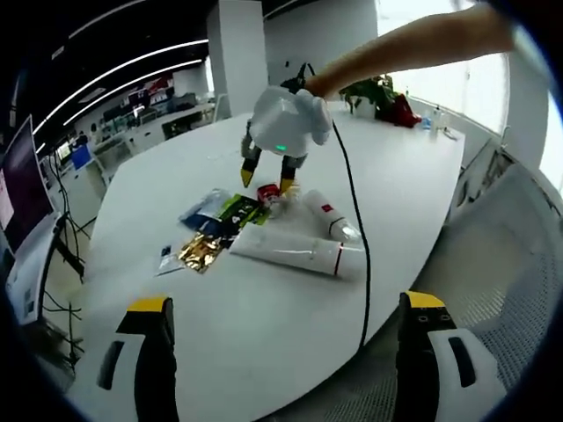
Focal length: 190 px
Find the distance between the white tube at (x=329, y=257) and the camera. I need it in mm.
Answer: Approximately 217mm.
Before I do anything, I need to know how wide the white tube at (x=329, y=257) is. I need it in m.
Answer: Approximately 0.042m.
